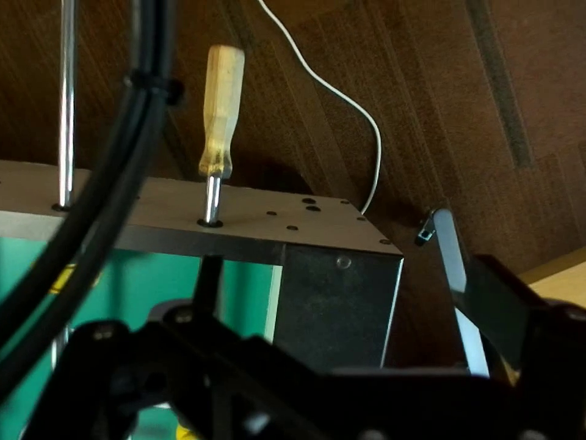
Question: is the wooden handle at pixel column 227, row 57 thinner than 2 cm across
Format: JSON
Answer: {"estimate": false}

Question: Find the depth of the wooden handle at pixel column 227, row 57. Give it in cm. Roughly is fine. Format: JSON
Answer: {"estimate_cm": 42}

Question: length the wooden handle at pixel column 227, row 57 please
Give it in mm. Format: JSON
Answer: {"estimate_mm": 122}

